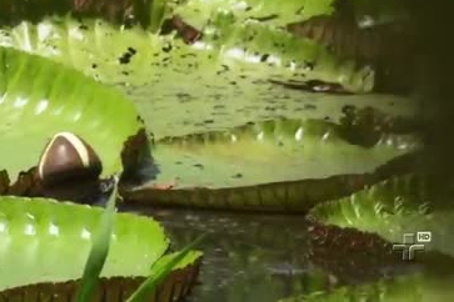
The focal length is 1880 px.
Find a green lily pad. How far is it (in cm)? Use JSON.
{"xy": [161, 58], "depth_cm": 437.6}
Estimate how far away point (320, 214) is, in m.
3.520
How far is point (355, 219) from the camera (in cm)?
353.9
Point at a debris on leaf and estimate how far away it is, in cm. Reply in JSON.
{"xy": [313, 86], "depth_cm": 429.6}
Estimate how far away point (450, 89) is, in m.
2.183
